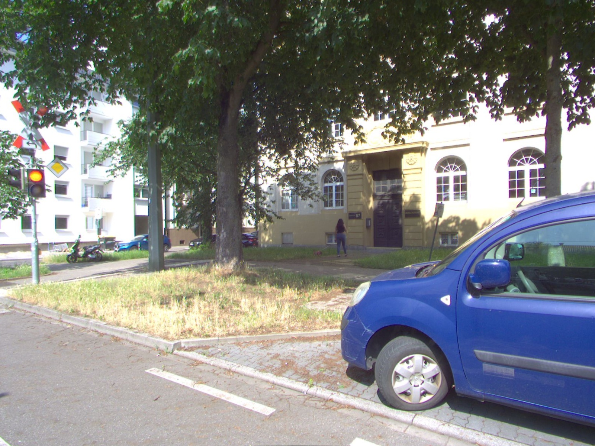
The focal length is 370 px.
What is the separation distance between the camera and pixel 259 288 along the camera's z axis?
26.7 ft

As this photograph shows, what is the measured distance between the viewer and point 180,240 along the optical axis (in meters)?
38.1

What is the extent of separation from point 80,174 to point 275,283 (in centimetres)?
3032

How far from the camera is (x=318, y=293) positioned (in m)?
7.52

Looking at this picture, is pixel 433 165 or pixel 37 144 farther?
pixel 433 165

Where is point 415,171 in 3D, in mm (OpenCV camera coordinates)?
(6082, -2564, 18865)

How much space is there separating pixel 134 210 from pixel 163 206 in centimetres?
2362

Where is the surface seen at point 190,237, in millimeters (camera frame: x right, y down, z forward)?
(-11443, 1459, 38908)

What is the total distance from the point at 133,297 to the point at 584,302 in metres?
7.00

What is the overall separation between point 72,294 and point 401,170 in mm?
17215

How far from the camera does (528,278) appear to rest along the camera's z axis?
108 inches

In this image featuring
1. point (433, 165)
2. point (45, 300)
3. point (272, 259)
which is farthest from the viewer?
point (433, 165)

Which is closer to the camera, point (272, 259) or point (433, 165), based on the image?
point (272, 259)

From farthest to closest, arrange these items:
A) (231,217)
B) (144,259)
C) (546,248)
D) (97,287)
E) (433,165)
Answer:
(433,165)
(144,259)
(231,217)
(97,287)
(546,248)

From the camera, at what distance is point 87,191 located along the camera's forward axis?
35531 millimetres

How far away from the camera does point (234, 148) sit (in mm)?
9936

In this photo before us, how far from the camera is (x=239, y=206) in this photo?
32.9 feet

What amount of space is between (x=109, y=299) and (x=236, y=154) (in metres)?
4.85

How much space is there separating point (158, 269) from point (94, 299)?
17.4ft

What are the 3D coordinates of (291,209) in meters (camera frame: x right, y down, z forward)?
(-0.40, -0.84, 24.25)

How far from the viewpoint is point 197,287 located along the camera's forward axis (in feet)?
27.3

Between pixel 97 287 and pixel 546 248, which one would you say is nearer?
pixel 546 248

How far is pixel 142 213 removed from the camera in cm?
3401
